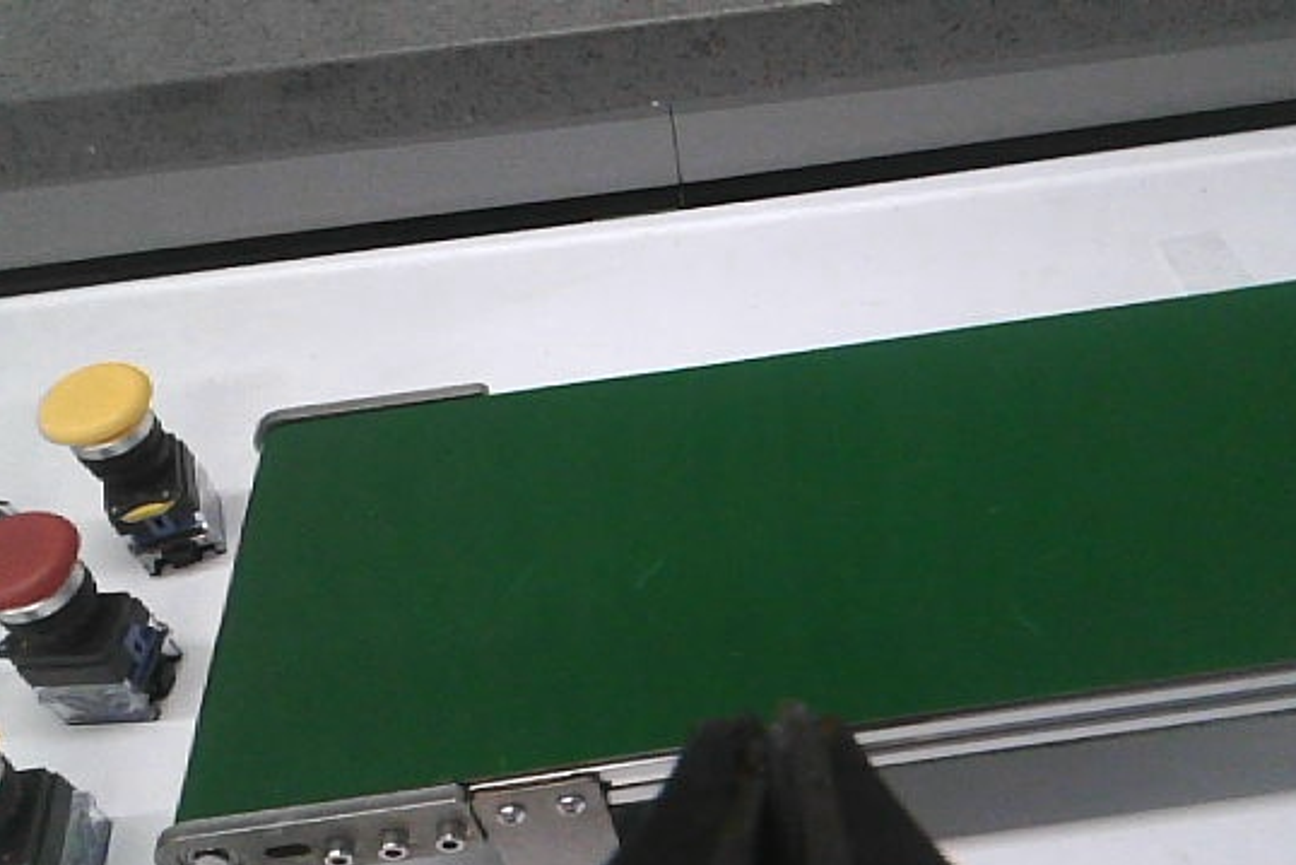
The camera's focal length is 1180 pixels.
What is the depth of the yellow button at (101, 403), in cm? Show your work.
True size ≈ 3.6 cm
Edges: (42, 403), (148, 403)
Size in the image = 148 - 42 = 106 px
Depth = focal length × true size / size in the image = 1180 × 3.6 / 106 = 40.1 cm
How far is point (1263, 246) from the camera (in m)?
0.53
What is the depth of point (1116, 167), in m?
0.58
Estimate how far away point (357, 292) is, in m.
0.56
